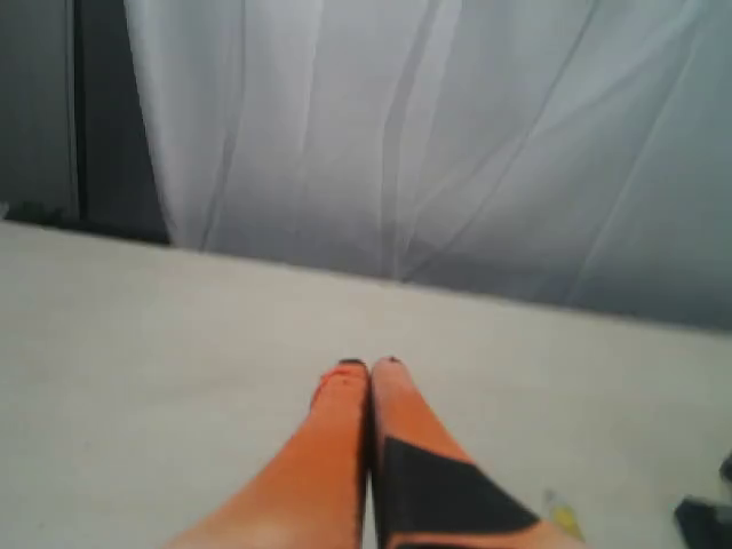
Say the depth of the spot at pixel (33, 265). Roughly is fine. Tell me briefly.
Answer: Somewhere near 59 centimeters.
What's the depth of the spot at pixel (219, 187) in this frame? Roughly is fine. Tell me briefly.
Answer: It's 71 centimeters away.
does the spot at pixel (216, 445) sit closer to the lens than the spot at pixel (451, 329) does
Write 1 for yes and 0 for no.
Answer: 1
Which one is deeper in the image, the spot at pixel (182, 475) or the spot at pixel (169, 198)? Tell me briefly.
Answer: The spot at pixel (169, 198) is further.
